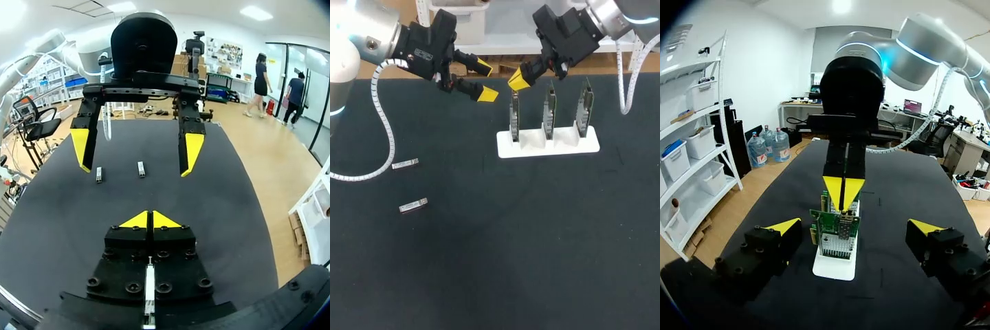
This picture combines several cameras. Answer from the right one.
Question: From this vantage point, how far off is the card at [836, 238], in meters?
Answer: 0.189

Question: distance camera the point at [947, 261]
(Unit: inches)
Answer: 1.5

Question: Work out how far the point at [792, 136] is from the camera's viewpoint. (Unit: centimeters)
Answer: 247.1

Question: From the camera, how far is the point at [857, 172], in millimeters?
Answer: 158

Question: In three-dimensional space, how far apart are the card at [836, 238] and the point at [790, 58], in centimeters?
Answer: 317.1

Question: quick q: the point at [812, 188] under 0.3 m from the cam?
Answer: No

